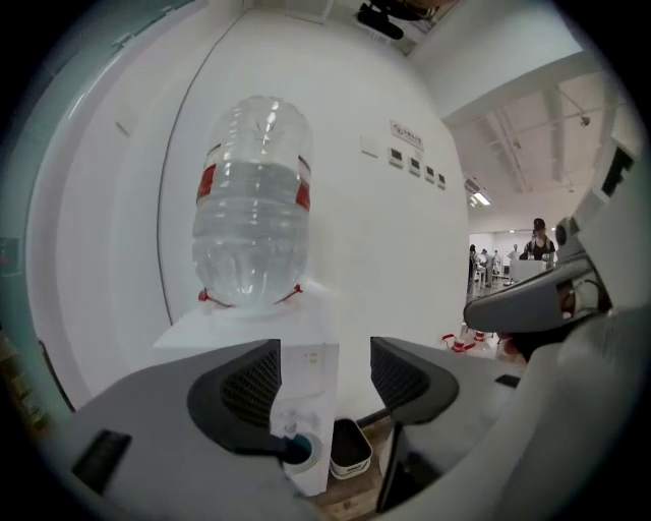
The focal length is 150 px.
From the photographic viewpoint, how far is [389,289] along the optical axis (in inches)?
24.75

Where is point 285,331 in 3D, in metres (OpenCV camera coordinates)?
(-0.067, 0.116, 0.234)

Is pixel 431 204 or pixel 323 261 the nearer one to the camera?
pixel 323 261

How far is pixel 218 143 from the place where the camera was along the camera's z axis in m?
0.206

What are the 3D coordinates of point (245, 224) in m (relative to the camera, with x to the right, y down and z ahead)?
(-0.125, -0.057, 0.219)

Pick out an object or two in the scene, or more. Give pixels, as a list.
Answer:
- tap (292, 424)
- upturned clear bottle (252, 205)
- cup (297, 449)

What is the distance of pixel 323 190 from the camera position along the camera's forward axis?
1.697ft

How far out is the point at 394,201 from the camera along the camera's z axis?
2.067 ft

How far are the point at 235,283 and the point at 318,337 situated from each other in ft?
0.553

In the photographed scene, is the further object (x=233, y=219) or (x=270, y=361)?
(x=233, y=219)

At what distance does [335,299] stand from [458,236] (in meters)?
0.961

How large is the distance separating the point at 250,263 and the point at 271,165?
170 millimetres

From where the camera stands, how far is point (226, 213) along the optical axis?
0.209 m

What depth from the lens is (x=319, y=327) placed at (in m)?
0.262

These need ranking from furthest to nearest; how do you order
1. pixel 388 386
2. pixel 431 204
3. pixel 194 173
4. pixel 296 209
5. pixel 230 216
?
pixel 431 204
pixel 194 173
pixel 296 209
pixel 230 216
pixel 388 386

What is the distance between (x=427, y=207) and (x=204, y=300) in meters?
0.982

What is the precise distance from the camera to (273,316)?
27.1 cm

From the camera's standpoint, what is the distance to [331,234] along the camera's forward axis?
0.532 metres
